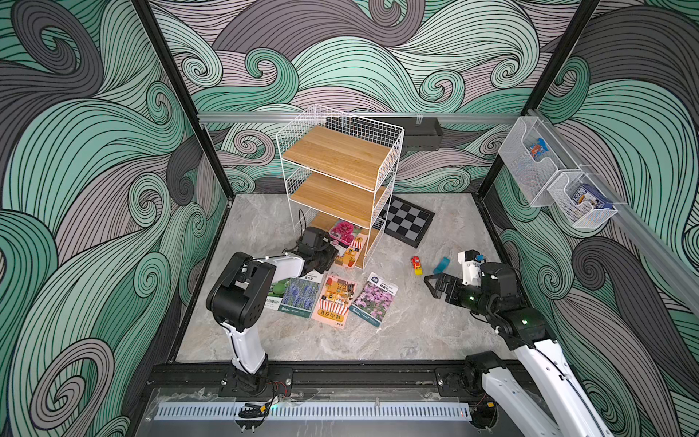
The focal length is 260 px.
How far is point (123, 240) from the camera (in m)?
0.68
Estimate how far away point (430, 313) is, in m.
0.88
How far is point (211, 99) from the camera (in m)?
0.94
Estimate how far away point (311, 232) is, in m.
0.78
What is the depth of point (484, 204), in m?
1.27
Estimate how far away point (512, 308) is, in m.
0.55
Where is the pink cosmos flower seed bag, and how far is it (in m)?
(374, 301), 0.902 m
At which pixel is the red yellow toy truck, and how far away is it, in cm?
(415, 261), 97.8 cm
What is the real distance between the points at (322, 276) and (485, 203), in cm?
86.1
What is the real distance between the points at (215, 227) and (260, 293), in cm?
78.0
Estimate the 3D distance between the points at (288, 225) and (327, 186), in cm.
32.1
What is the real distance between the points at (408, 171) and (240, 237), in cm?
78.1
